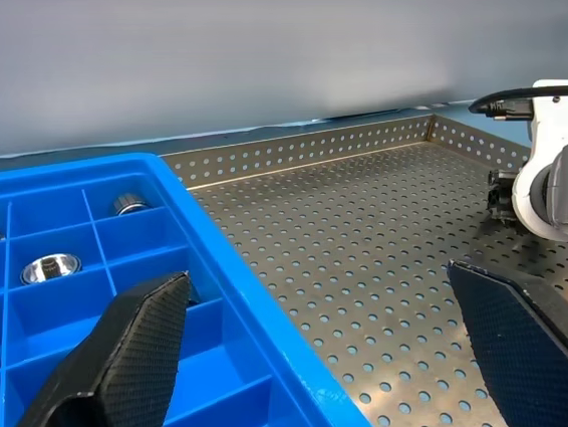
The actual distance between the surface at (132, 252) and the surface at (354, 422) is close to 21.4cm.
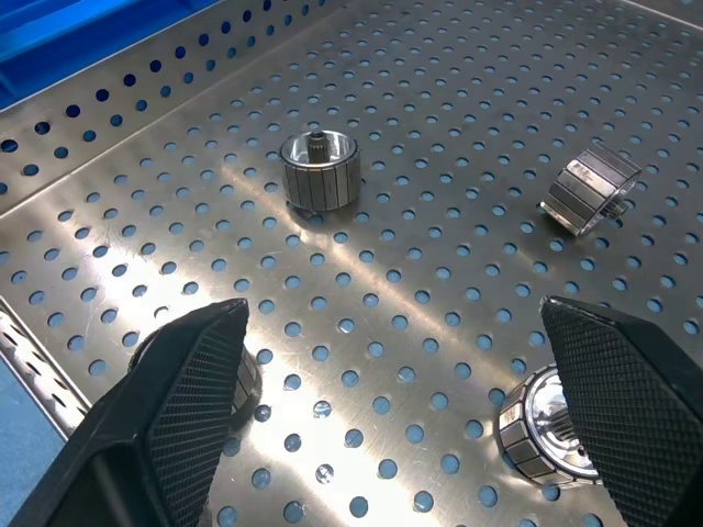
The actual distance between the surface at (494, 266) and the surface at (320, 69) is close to 16.5cm.
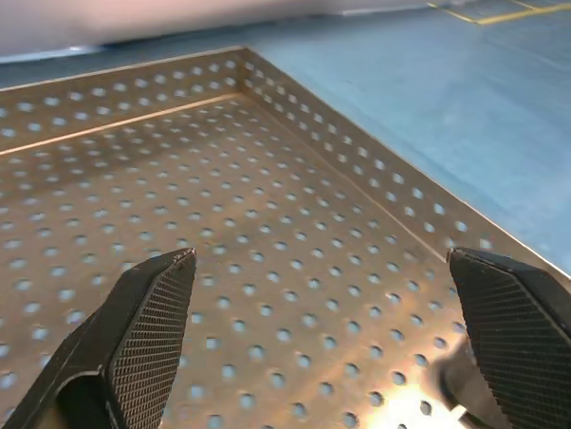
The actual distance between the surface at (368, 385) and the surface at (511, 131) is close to 29.8cm.
